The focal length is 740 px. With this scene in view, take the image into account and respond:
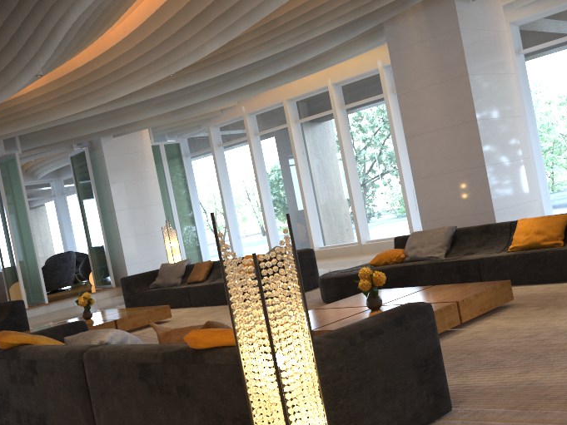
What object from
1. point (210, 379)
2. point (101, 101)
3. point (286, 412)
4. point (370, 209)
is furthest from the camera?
point (370, 209)

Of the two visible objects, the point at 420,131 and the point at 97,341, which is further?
the point at 420,131

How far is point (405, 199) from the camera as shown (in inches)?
546

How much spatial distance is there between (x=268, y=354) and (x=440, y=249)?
6044 millimetres

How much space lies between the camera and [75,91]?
41.4ft

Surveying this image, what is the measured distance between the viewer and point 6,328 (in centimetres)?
1147

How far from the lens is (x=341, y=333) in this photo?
126 inches

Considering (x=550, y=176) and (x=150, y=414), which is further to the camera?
(x=550, y=176)

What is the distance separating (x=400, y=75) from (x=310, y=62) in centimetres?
283

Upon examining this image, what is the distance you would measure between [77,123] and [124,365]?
1225cm

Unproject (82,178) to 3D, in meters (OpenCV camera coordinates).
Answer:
(-4.54, -0.78, 17.30)

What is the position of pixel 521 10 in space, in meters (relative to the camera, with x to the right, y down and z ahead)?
(3.82, -3.26, 11.60)

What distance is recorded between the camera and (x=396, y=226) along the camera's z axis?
14.4m

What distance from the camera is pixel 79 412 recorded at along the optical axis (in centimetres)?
447

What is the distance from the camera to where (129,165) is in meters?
17.2

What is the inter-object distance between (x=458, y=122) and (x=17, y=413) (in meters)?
6.86

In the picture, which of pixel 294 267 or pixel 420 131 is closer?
pixel 294 267

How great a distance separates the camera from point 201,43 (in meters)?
10.1

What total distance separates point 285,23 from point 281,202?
21.9ft

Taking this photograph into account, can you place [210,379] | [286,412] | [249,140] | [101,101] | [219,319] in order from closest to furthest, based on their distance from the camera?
[286,412]
[210,379]
[219,319]
[101,101]
[249,140]

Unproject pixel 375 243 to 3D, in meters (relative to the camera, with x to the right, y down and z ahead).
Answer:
(1.84, 0.61, 14.57)

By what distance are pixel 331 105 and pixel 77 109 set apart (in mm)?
4872

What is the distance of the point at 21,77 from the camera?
1040 cm
